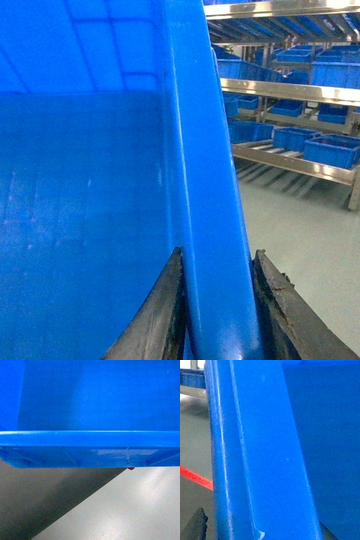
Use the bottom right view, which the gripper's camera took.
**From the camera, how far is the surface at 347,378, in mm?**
298

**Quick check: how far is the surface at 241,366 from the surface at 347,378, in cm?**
22.3

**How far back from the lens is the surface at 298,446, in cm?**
8.0

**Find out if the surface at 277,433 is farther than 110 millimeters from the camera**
no

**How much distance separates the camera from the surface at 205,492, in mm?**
679

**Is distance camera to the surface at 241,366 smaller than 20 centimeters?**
yes

